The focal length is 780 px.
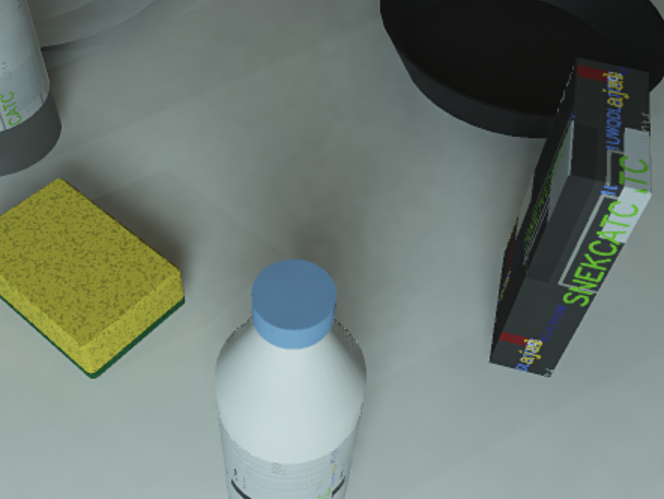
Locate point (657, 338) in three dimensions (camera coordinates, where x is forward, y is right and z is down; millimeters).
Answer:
(496, 209, 57)

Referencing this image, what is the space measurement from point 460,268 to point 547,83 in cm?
21.2

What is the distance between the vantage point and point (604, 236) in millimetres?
368

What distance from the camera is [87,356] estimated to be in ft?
1.440

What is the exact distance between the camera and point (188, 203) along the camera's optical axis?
54.3 centimetres

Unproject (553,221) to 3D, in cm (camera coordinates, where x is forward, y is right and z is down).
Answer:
(36.9, 10.6, -1.3)

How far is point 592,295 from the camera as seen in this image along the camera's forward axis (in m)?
0.404

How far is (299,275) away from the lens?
11.09 inches

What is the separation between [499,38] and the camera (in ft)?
2.201

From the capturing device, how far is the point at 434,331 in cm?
49.1

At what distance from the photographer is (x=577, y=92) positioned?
379mm

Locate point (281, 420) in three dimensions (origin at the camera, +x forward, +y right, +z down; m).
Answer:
(0.298, -0.019, 0.064)

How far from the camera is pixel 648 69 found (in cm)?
61.7
